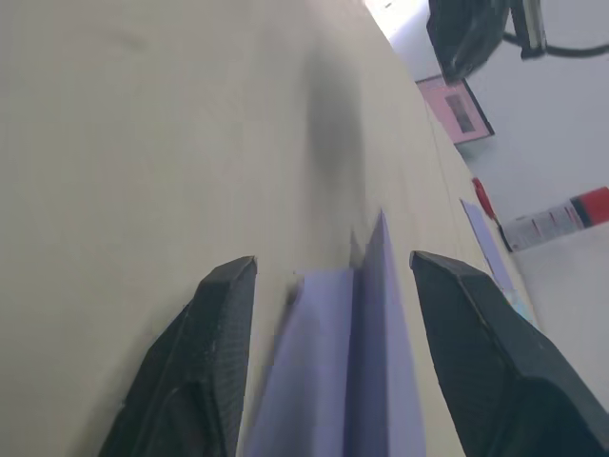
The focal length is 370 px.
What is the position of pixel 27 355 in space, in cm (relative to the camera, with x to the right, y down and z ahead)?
(-5.0, 2.3, 6.6)

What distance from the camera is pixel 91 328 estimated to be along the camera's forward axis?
0.076 metres

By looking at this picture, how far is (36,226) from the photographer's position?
0.075 m

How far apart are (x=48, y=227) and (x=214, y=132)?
0.069 meters

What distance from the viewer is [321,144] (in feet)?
0.681

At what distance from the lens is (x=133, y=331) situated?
0.270 ft

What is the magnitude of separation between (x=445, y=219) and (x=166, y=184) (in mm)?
334

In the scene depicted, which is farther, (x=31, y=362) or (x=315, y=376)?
(x=315, y=376)

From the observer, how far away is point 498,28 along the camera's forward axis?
0.457 feet

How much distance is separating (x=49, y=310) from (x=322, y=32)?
0.274 metres

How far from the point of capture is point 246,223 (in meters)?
0.129

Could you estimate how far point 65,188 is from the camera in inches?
3.25

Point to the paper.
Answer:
[353, 380]

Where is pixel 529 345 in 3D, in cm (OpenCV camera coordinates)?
(3.7, 2.0, 6.1)

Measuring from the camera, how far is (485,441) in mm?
63

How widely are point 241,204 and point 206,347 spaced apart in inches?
2.86

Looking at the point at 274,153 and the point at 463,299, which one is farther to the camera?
the point at 274,153
